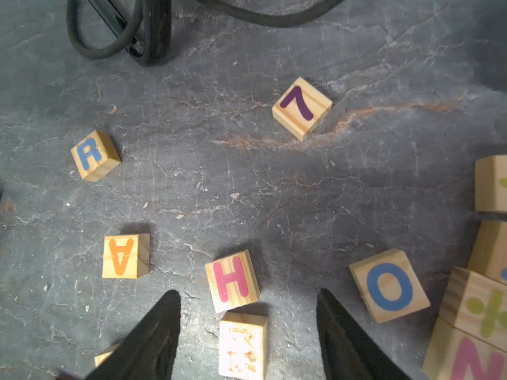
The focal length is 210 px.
Input: How wide is the block @ (x=390, y=288), so I know how far to open the claw? Use centimeters.
Output: The width across the block @ (x=390, y=288) works out to 3.1 centimeters.
Input: what is distance of the block @ (x=390, y=288) to the camera
Use centimeters.
Output: Relative to the camera, the block @ (x=390, y=288) sits at a depth of 12.2 centimeters.
